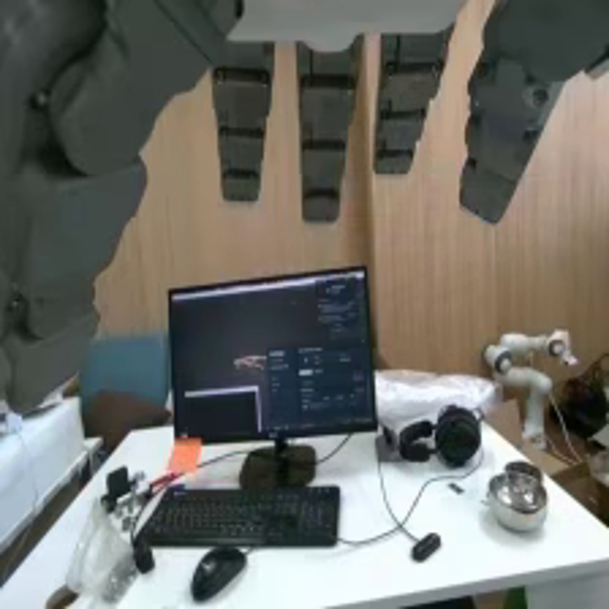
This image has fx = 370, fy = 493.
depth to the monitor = 98.9 cm
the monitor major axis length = 53.9 cm
